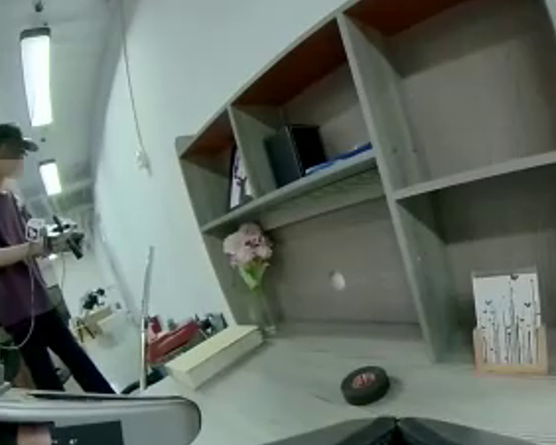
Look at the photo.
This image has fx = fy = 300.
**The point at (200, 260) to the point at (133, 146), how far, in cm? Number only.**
103.1

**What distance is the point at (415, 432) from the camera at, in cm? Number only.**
7.5

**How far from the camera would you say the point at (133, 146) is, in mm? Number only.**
2025

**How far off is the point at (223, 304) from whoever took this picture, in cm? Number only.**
142.7

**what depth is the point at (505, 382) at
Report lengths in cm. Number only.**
26.3

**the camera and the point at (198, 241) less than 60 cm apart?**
no

